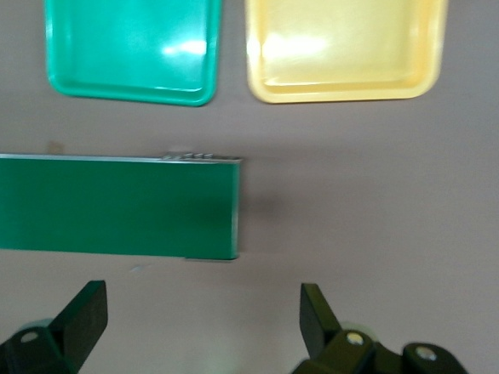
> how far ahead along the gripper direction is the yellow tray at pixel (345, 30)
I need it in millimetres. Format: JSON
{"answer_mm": 341}
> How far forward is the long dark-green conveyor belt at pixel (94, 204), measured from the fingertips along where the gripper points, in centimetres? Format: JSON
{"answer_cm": 32.7}
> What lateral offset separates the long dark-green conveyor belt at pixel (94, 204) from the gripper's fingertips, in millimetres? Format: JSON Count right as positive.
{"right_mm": -185}
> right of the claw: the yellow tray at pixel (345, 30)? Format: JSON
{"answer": true}
